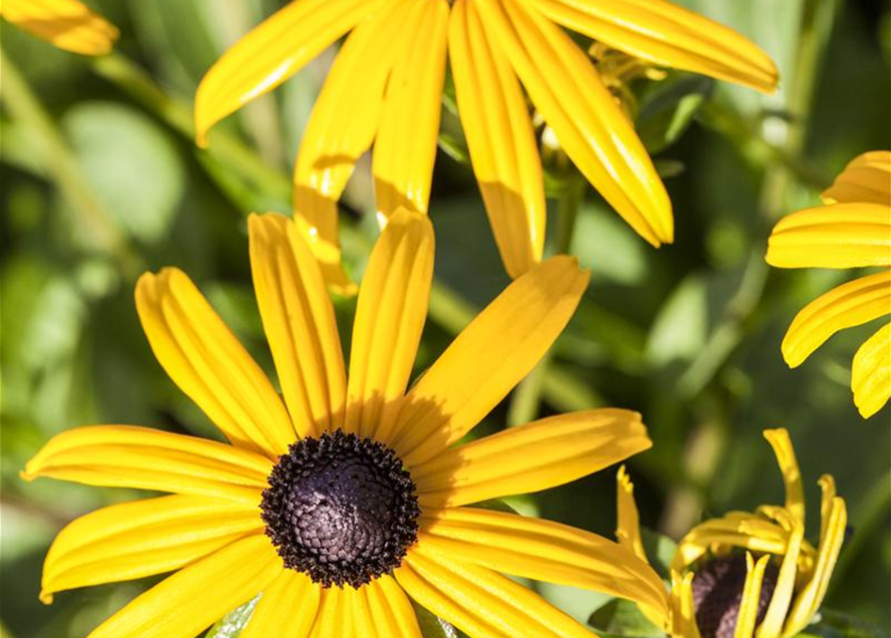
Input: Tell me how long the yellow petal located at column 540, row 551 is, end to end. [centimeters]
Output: 2.5 centimeters.
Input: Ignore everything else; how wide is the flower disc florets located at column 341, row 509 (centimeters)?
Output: 1.6 centimeters.
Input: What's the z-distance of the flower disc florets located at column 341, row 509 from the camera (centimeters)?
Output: 21.7 centimeters.
